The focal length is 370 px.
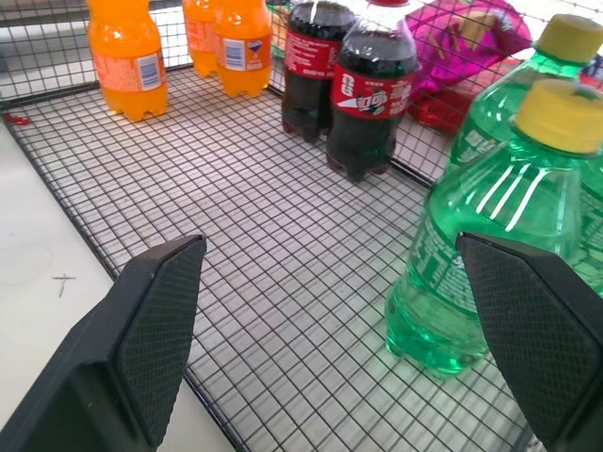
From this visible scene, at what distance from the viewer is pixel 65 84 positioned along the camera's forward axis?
1.349ft

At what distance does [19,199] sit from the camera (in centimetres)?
28.5

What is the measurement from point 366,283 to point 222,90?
29.9 centimetres

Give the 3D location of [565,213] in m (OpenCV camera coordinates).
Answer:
(0.102, -0.005, 0.140)

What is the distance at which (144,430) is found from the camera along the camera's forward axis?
65 millimetres

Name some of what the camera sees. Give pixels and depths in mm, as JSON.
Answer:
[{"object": "green bottle", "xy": [441, 273], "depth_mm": 167}]

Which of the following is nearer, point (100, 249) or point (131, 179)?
point (100, 249)

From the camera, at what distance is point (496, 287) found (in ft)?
0.272

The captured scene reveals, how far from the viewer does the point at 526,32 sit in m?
0.391

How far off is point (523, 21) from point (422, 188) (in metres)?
0.217

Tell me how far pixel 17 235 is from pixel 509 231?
0.302 m

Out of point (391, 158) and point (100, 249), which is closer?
point (100, 249)

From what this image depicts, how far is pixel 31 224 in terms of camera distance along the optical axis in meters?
0.269

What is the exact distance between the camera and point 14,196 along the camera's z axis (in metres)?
0.287

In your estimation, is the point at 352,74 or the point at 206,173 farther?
the point at 206,173

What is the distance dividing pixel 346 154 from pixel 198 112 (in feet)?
0.594

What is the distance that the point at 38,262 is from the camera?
24.7cm

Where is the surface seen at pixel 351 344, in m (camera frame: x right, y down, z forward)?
(0.034, 0.073, 0.230)
